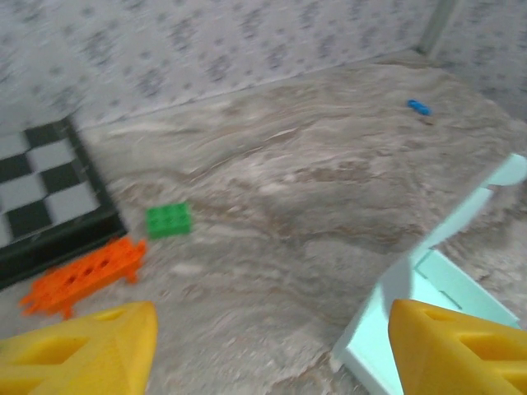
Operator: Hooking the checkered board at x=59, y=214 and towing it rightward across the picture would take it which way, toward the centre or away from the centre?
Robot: Toward the centre.
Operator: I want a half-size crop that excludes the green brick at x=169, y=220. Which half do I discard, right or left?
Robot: Left.
